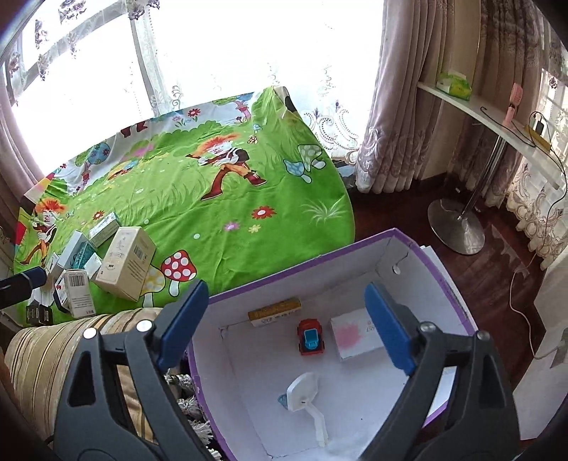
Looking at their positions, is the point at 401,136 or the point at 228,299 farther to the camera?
the point at 401,136

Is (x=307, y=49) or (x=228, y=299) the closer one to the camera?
(x=228, y=299)

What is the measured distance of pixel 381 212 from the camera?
1.115 metres

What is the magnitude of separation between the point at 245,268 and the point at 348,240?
0.142m

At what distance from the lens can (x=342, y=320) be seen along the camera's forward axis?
0.917 feet

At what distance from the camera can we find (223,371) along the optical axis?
9.20 inches

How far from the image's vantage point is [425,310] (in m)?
0.256

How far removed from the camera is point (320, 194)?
1.114 feet

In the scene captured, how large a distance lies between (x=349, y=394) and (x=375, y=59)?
1072mm

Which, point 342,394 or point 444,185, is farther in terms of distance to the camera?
point 444,185

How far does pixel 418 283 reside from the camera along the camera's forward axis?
0.872 ft

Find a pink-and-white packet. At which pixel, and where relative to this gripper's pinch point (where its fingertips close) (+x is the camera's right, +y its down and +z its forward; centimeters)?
[354, 336], offset (9.1, 12.4, 13.1)

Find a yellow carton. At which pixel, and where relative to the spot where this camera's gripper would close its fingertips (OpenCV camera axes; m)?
[273,308], offset (-0.022, 0.092, 0.171)

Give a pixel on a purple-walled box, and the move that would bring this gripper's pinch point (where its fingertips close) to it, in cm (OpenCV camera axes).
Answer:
(443,279), offset (19.8, 4.0, 9.0)

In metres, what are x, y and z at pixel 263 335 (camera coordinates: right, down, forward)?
(-0.037, 0.175, 0.299)

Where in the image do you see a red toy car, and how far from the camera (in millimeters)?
(310,336), 258 millimeters

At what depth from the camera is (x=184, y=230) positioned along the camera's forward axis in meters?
0.316

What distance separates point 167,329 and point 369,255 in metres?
0.293

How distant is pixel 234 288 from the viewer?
0.779 ft

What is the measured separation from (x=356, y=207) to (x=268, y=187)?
0.869 m

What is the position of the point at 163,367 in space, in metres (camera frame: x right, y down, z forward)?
(-0.045, 0.054, 0.057)
